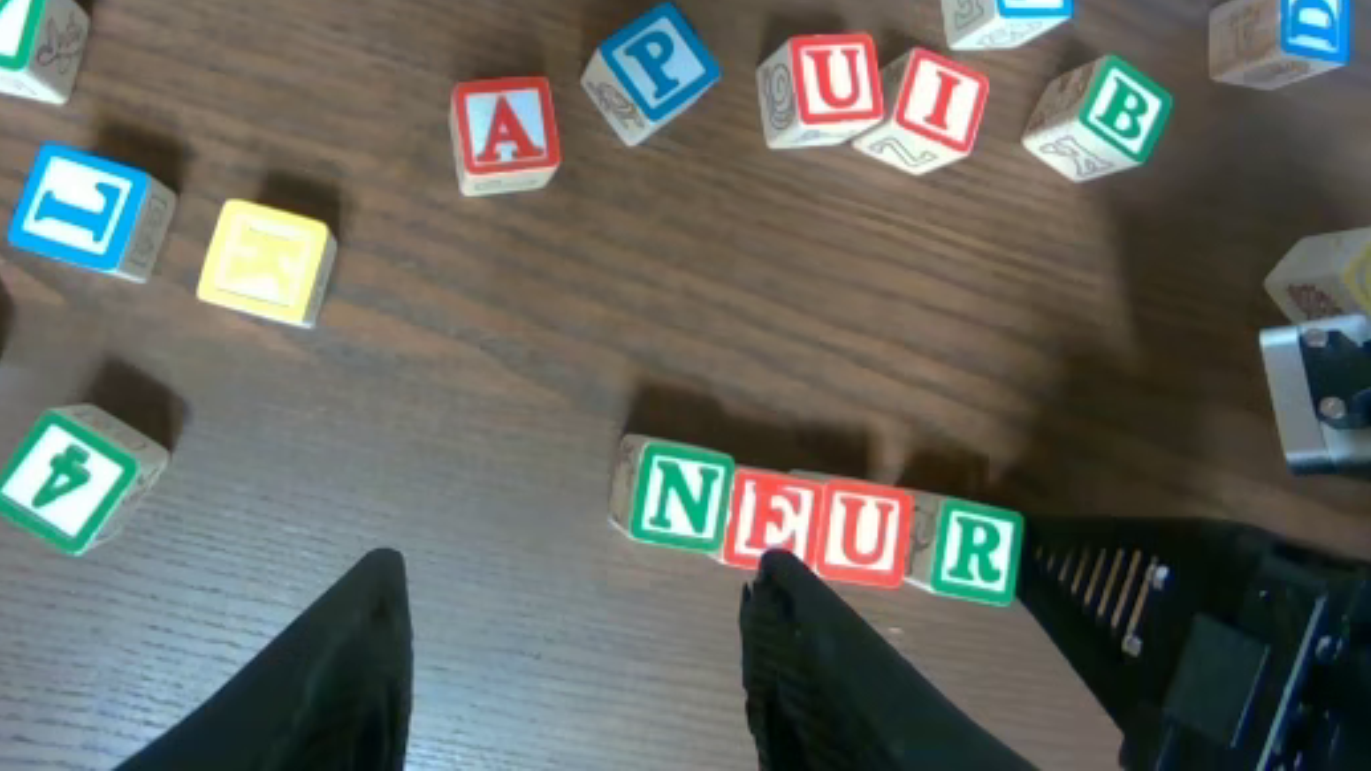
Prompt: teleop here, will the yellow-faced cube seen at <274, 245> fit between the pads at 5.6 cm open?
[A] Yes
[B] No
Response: [A]

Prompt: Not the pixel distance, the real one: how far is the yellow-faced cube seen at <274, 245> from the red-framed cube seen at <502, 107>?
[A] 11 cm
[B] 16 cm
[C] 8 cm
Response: [C]

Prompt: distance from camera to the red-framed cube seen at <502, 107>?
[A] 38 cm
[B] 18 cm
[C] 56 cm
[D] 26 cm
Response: [D]

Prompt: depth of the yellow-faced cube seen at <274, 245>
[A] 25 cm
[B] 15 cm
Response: [A]

